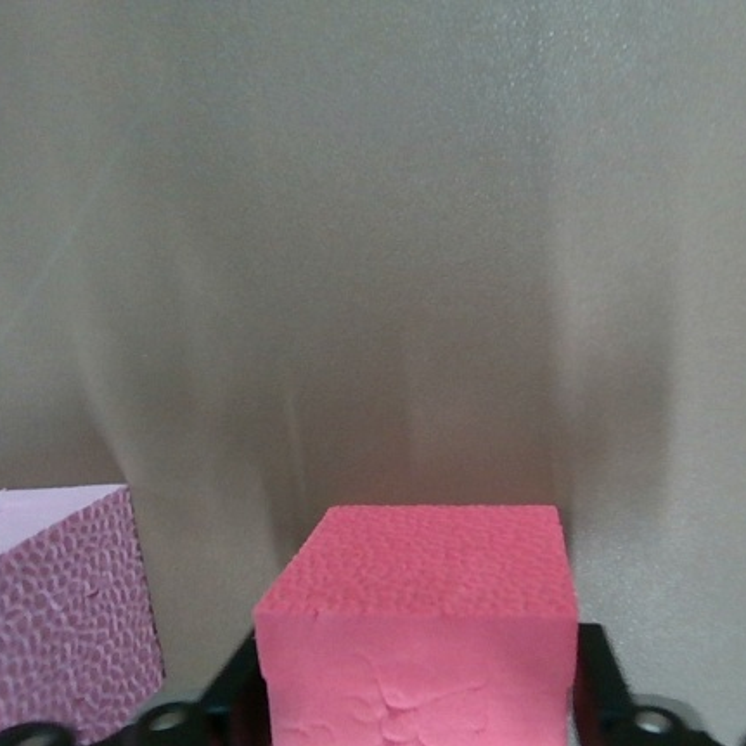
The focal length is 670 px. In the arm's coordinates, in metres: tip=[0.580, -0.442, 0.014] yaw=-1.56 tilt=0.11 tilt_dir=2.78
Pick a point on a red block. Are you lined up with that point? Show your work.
Red block: at (418, 667)
Going straight down, the gripper lands at: (429, 676)
Gap right in the image ~ 0.003 m
Gap up in the image ~ 0.026 m
Image right, in the arm's axes = (cos(yaw), sin(yaw)) = (cos(-1.56), sin(-1.56)) = (0.011, -1.000)
Image up, in the arm's axes = (-sin(yaw), cos(yaw)) = (1.000, 0.011)
Move = gap right * image right + gap up * image up = 0.003 * (0.011, -1.000) + 0.026 * (1.000, 0.011) = (0.026, -0.003) m
New position = tip + move = (0.580, -0.442) + (0.026, -0.003) = (0.606, -0.445) m
Length of the move = sqrt(0.026**2 + (-0.003)**2) = 0.026 m
Lined up (within 0.02 m)? 0.026 >= 0.02, so no
